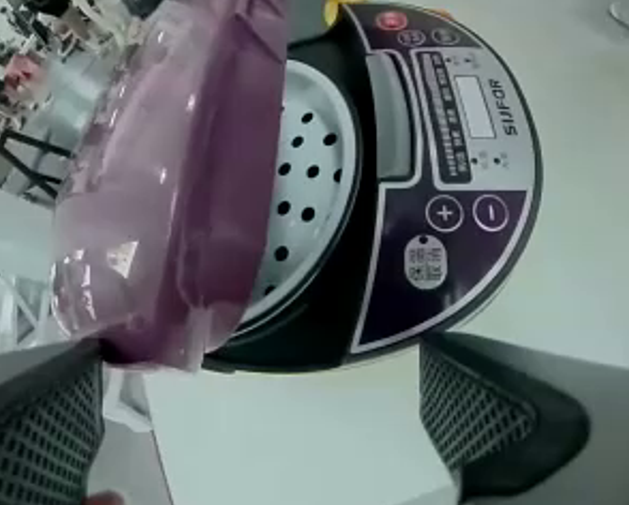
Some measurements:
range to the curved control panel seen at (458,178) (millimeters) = 137
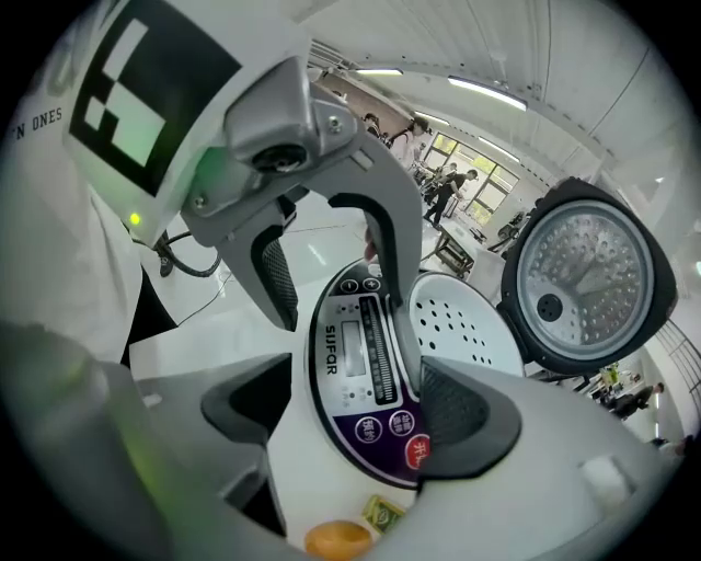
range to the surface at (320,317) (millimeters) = 125
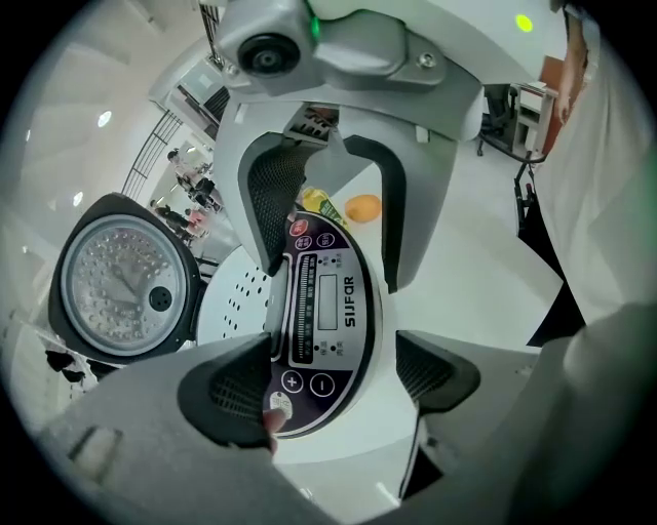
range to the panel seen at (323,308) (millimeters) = 104
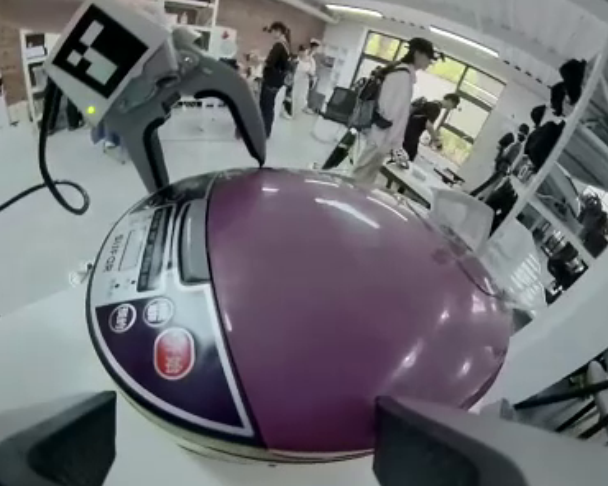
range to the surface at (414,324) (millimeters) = 115
